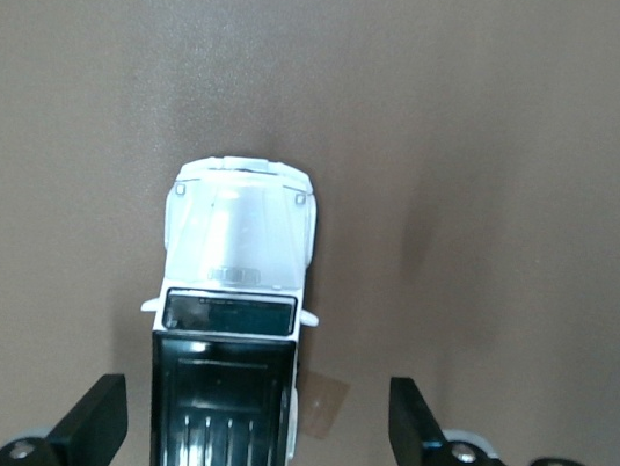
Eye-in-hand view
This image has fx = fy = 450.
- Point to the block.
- I can't see the block here.
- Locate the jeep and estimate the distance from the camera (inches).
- <236, 259>, 5.7 inches
